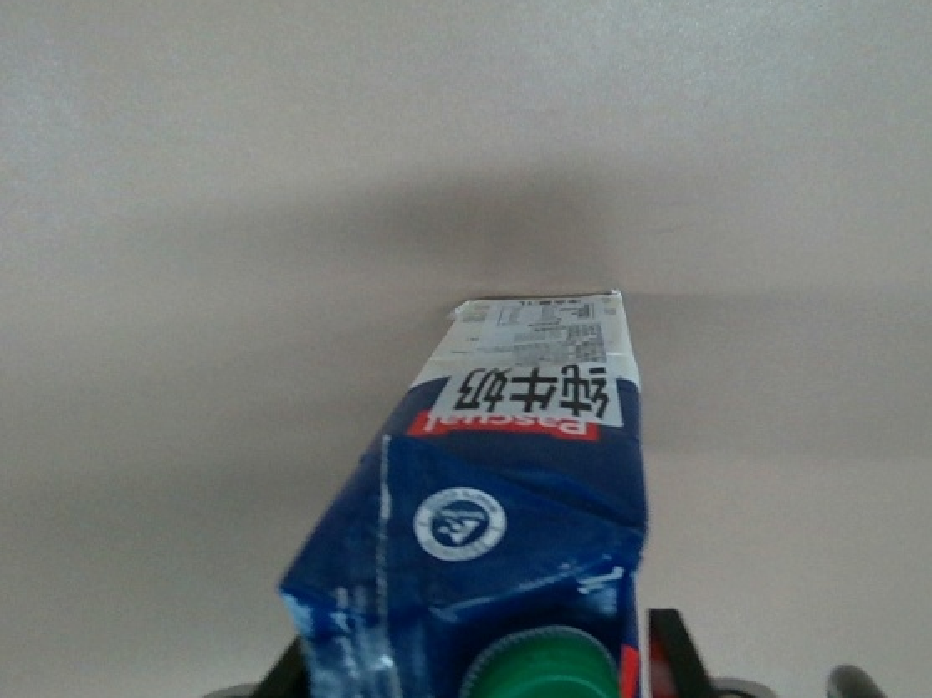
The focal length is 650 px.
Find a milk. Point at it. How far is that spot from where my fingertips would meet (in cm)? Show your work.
Where the fingertips would meet: pixel (496, 631), depth ≈ 16.4 cm
Milk: pixel (494, 578), depth ≈ 11.8 cm
Forward = object depth − fingertip depth = 11.8 − 16.4 = -4.6 cm
Right of the fingertips ≈ 0.3 cm
Down from the fingertips ≈ -2.6 cm
Total distance = √(forward² + right² + down²) = √((-4.6)² + 0.3² + (-2.6)²) = 5.3 cm
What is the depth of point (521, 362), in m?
0.202
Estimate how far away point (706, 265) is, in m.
0.284
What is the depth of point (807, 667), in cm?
37.2
